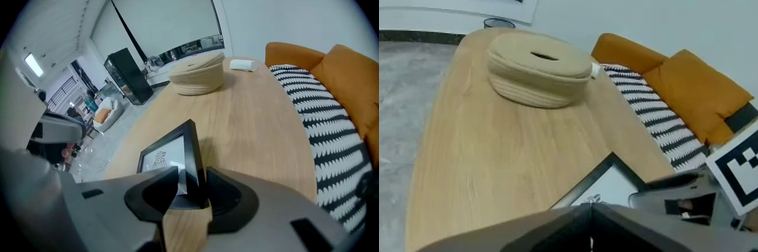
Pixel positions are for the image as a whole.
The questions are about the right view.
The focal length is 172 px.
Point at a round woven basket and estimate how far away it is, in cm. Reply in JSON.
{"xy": [538, 68], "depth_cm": 29.9}
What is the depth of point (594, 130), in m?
0.38
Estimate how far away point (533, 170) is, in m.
0.25
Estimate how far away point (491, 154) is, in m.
0.24
